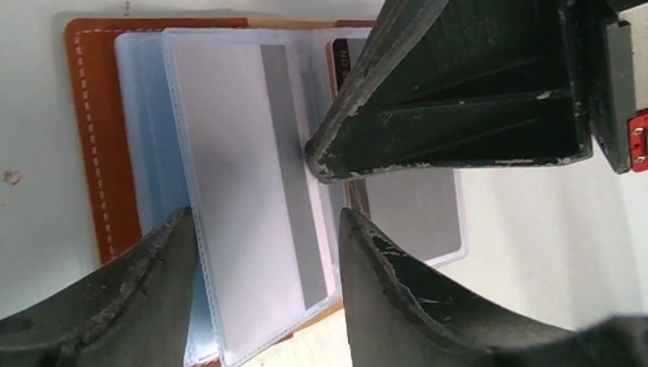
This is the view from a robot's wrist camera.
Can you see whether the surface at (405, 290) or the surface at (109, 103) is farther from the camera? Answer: the surface at (109, 103)
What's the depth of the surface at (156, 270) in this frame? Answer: 0.098 m
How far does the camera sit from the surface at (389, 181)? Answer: 0.201 m
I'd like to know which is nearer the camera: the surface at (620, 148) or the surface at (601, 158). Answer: the surface at (620, 148)
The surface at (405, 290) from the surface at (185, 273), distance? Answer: 0.054 m
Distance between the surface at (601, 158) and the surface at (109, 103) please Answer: 0.320 m
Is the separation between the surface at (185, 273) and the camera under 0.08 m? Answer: no
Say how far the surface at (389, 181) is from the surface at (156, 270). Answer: 0.117 m
